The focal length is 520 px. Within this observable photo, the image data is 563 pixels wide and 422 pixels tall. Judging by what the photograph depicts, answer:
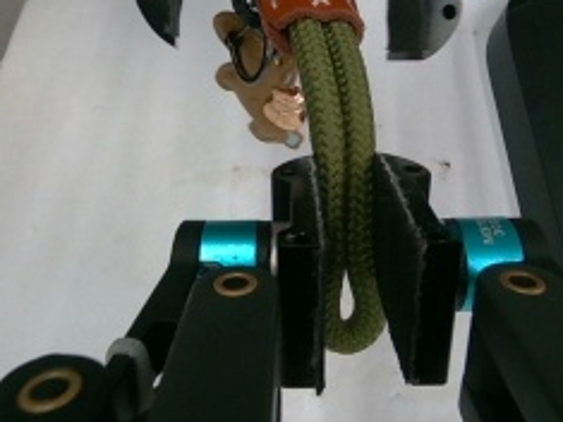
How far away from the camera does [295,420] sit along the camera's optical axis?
0.23m

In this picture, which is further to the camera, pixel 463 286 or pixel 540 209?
pixel 540 209

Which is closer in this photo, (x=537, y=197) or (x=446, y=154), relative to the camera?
(x=537, y=197)

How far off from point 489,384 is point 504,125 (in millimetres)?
265

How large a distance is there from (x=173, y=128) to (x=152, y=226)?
60 mm

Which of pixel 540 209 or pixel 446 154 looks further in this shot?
pixel 446 154

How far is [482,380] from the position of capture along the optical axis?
7.3cm

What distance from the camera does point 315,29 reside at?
93mm

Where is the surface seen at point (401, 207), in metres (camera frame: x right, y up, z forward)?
(0.019, 0.001, 0.081)

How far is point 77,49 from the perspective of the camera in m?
0.31

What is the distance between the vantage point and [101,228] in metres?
0.26

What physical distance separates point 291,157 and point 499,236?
0.21 m

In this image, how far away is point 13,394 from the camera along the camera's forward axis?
0.05 metres

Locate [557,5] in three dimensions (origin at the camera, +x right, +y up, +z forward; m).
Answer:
(0.199, 0.148, 0.362)

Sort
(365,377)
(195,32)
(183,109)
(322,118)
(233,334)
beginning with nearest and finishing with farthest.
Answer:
(233,334) < (322,118) < (365,377) < (183,109) < (195,32)

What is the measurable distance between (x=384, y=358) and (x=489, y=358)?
0.18 metres

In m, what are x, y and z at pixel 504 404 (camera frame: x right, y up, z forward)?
(0.029, -0.025, 0.069)

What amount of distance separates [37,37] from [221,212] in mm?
161

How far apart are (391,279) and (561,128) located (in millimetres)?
280

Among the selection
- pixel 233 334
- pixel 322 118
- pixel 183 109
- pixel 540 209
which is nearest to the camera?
pixel 233 334

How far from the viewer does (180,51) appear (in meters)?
0.31

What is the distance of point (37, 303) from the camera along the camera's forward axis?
238 mm

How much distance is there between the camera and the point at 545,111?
31.7cm
